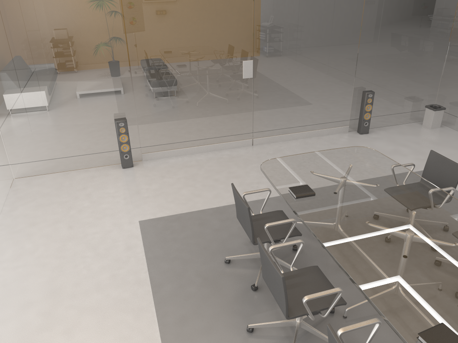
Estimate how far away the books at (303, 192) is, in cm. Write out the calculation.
Edges: (290, 193), (312, 189)
True span ≈ 19.7 cm
Span in the image = √((312 - 290)² + (193 - 189)²) = 22 px
Focal length ≈ 400 px
Distance = focal length · true span / span in the image = 400 · 19.7 / 22 = 358.2 cm
